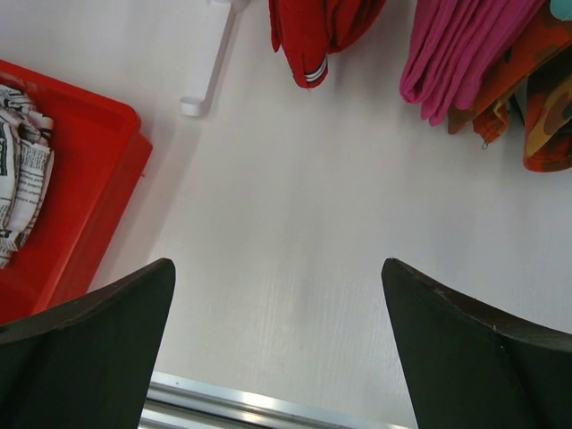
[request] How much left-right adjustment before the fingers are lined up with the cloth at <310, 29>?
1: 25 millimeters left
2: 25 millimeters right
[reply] 2
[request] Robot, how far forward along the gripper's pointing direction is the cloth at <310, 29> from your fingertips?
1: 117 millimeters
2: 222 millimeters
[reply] 2
